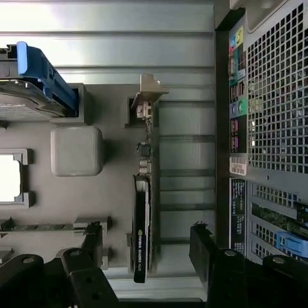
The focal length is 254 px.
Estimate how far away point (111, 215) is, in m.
0.287
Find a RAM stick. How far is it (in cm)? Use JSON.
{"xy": [37, 226], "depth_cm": 27.6}
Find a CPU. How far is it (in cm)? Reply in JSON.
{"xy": [0, 179], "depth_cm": 26.7}
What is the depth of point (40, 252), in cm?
28.5
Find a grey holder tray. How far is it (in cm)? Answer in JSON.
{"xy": [114, 161], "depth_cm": 28.6}
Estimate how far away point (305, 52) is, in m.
0.160
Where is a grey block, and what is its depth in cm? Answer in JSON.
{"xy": [76, 151], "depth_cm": 14.4}
